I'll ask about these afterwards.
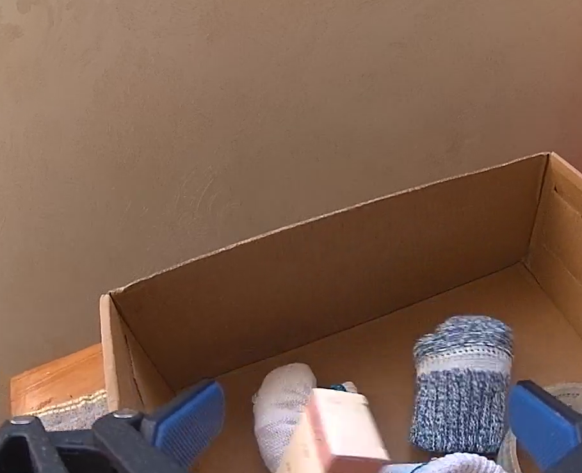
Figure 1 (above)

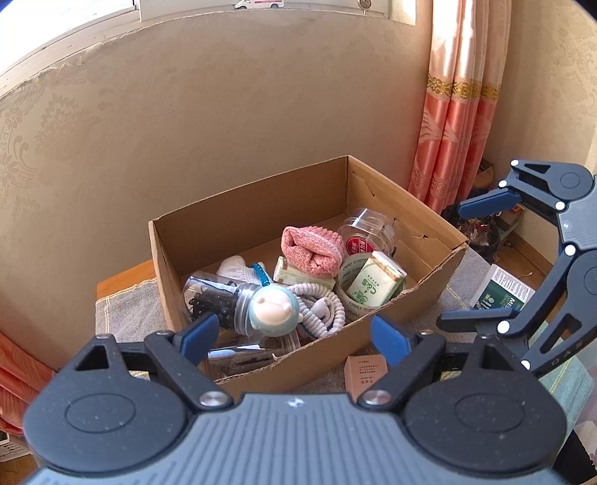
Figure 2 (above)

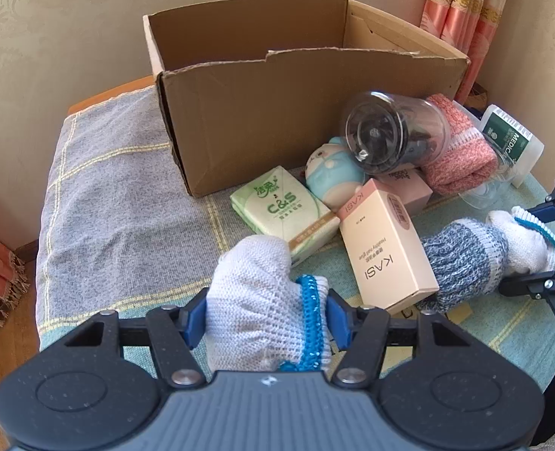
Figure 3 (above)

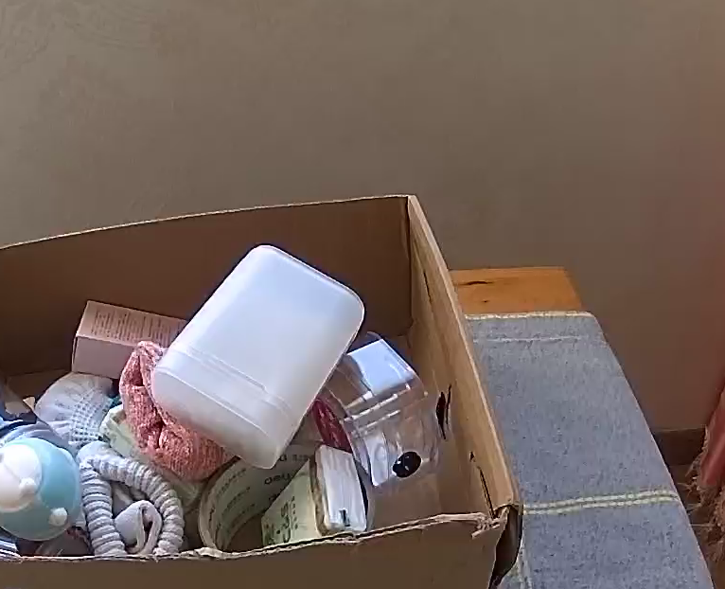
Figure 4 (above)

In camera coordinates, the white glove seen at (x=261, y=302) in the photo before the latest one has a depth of 4.7 inches.
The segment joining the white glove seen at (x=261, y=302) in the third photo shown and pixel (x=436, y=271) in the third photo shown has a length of 4.1 inches.
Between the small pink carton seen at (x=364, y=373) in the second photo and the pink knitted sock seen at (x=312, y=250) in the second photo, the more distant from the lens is the pink knitted sock.
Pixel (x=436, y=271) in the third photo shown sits 5.7 inches from the camera.
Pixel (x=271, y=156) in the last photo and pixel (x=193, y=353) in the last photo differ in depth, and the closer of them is pixel (x=193, y=353) in the last photo.
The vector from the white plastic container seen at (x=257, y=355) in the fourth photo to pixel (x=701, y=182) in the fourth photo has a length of 25.6 inches.
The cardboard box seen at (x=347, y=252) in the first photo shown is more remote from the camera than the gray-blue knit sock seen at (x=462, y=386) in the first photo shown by 1.4 inches.
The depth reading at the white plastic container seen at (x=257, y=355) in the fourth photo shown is 11.4 inches.
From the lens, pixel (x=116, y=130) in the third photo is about 10.1 inches away.
